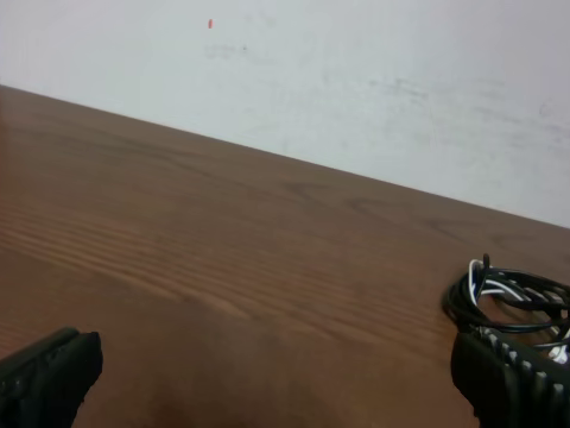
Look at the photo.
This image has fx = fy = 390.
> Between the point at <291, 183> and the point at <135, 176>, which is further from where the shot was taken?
The point at <291, 183>
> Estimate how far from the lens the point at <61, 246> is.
Roughly 342 mm
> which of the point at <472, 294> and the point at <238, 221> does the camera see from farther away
The point at <238, 221>
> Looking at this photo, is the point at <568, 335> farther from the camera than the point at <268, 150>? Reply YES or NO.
NO
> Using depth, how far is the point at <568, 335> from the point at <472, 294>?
Roughly 80 mm
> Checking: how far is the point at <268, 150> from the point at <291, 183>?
Roughly 105 mm
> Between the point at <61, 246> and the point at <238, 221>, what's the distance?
Roughly 176 mm
